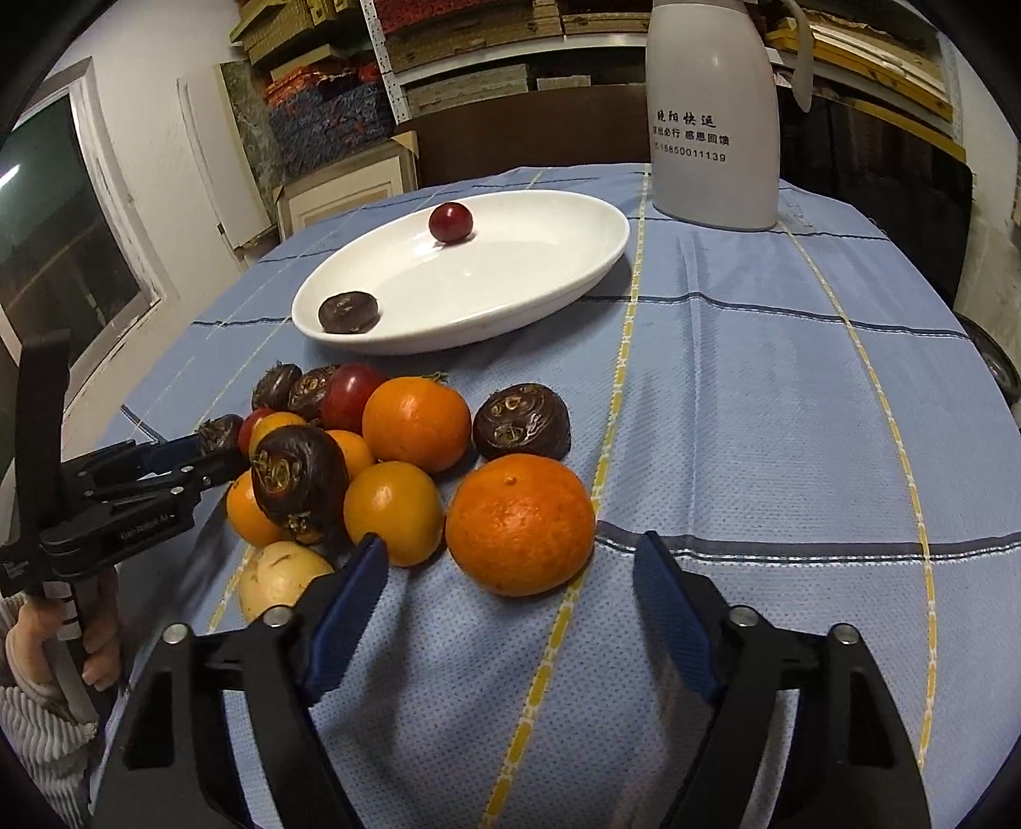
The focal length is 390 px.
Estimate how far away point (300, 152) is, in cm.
107.9
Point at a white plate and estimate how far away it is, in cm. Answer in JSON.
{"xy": [536, 249], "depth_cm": 29.5}
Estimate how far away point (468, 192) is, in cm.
48.2
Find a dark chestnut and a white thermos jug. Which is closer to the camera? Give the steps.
Dark chestnut: at (522, 418), depth ≈ 15.2 cm
White thermos jug: at (718, 139), depth ≈ 23.3 cm
Compare the depths: 15.2 < 23.3
Closer: dark chestnut
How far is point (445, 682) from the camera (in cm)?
11.0
